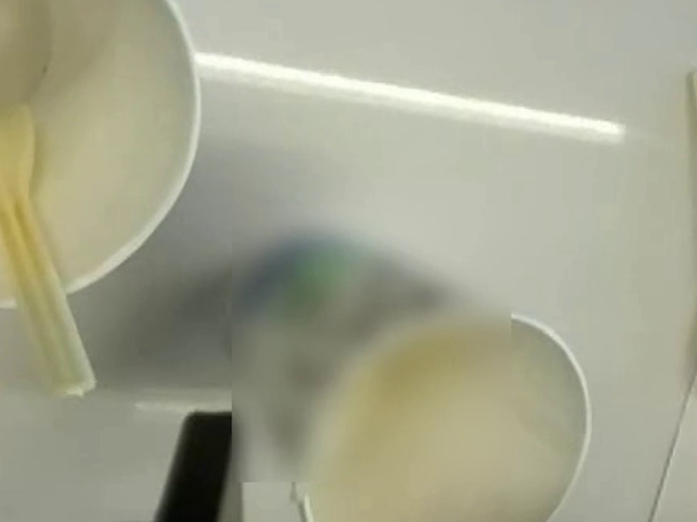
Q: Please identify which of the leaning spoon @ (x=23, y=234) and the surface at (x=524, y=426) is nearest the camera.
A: leaning spoon @ (x=23, y=234)
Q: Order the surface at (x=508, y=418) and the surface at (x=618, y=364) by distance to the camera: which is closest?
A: surface at (x=508, y=418)
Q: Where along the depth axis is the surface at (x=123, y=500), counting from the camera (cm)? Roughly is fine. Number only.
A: 41
